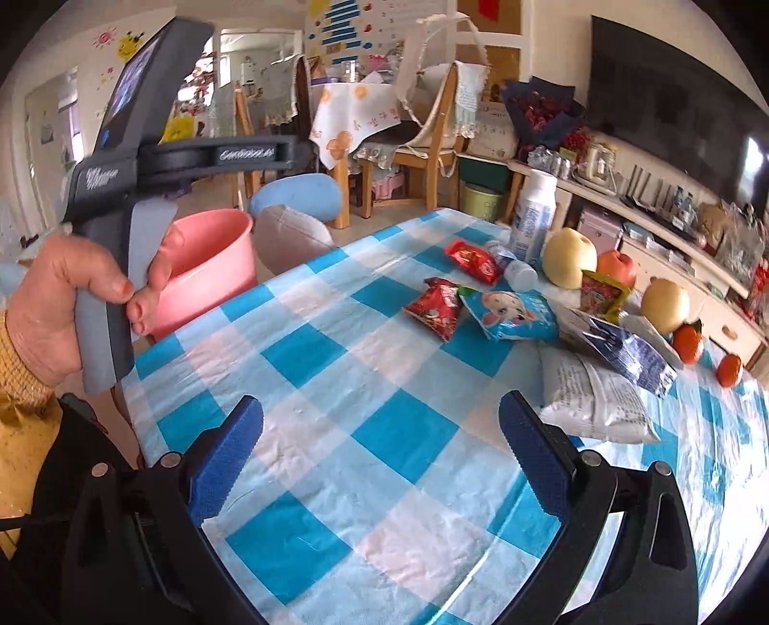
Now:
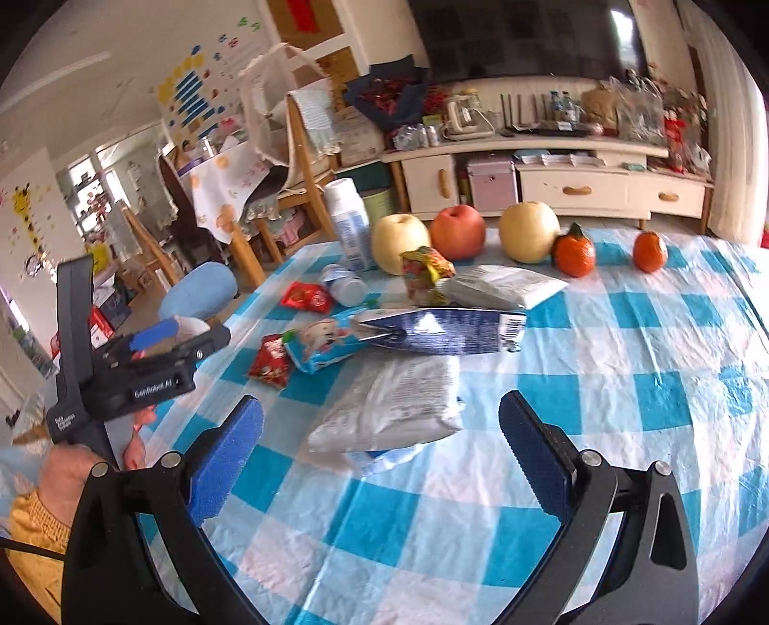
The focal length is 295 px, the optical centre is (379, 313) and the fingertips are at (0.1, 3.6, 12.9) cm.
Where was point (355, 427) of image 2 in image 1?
[590, 415]
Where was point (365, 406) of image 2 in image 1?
[595, 397]
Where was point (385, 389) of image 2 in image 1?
[602, 387]
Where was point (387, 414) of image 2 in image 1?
[614, 411]
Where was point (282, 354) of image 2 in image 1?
[455, 305]
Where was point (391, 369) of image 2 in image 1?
[594, 371]
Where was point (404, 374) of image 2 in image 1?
[608, 380]
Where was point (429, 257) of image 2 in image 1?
[625, 289]
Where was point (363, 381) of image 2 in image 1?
[574, 372]
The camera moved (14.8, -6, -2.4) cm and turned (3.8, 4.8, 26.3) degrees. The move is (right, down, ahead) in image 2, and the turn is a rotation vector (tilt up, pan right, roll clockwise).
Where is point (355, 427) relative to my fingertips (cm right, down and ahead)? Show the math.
Same point in image 1: (590, 415)
Lens distortion: too large to triangulate
Depth ≈ 17.3 cm
Right of the camera ≈ -1.5 cm
Down from the camera ≈ 7.1 cm
From the fingertips = (right, down, depth) - fingertips = (-1.5, 7.1, 17.3) - (0.1, 3.6, 12.9) = (-1.6, 3.5, 4.4) cm
Is that point where the fingertips would close? no
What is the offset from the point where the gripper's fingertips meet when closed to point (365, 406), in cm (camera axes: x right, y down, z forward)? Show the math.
Same point in image 1: (595, 397)
Lens distortion: too large to triangulate
Depth ≈ 18.4 cm
Right of the camera ≈ -1.0 cm
Down from the camera ≈ 5.9 cm
From the fingertips = (right, down, depth) - fingertips = (-1.0, 5.9, 18.4) - (0.1, 3.6, 12.9) = (-1.1, 2.3, 5.5) cm
Is that point where the fingertips would close? no
